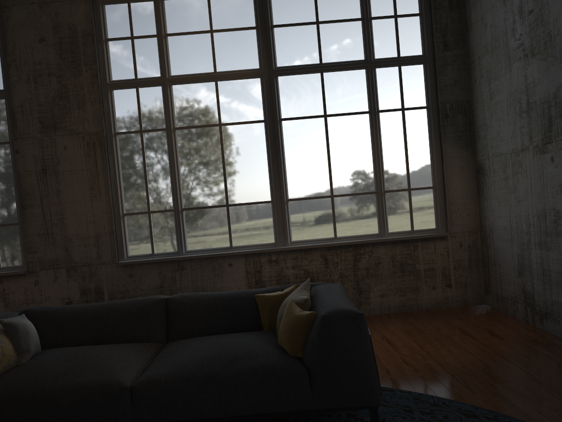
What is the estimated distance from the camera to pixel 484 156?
235 inches

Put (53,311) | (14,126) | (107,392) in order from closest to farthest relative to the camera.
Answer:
(107,392)
(53,311)
(14,126)

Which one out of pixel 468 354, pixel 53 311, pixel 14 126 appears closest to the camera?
pixel 53 311

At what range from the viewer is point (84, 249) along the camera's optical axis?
6.18 m

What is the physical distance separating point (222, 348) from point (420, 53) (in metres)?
4.83

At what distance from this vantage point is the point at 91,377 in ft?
9.79

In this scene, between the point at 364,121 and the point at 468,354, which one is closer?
the point at 468,354

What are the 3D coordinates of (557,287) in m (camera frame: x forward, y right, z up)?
(4.65, 2.64, -0.58)

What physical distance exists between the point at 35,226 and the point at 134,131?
174cm

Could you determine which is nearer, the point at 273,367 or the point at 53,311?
the point at 273,367

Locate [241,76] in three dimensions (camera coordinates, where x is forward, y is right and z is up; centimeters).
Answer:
(621, -51, 191)

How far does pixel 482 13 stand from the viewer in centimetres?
569

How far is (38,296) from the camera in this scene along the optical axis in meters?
6.19

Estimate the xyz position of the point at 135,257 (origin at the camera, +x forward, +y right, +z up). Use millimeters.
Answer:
(6246, -1864, -401)

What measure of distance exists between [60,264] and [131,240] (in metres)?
0.93

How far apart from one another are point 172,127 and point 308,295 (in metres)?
3.63

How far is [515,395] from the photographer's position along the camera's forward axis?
3443mm

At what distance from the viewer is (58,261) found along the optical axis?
6181 millimetres

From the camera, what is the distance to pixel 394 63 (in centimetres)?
624

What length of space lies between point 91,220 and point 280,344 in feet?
12.9

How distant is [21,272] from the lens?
240 inches

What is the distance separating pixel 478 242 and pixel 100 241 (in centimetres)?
485

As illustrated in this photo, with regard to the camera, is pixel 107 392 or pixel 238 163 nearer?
pixel 107 392
